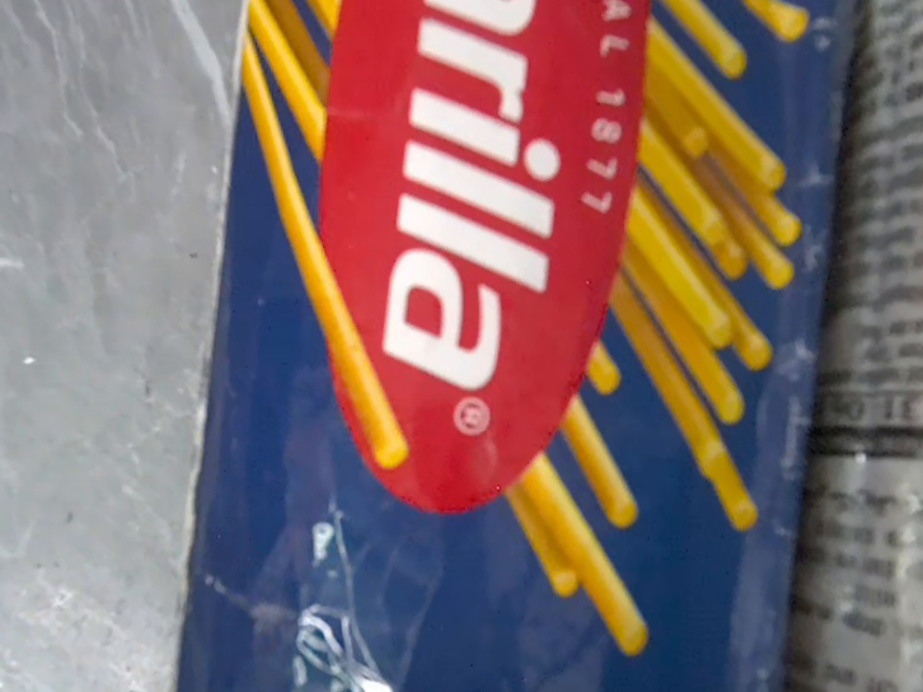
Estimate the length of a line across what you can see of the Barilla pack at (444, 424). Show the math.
Real size ≈ 6.3 cm
Edges: (210, 401), (802, 461)
Size in pixels = √((802 - 210)² + (461 - 401)²) = 595 px
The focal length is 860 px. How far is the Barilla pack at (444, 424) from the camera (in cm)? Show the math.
Distance from the camera = focal length · real size / size in pixels = 860 · 6.3 / 595 = 9.1 cm
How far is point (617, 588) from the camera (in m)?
0.083
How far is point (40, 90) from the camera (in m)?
0.144
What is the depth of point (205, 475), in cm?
9.8
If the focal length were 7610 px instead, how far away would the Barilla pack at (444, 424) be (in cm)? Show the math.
Distance from the camera = focal length · real size / size in pixels = 7610 · 6.3 / 595 = 80.6 cm
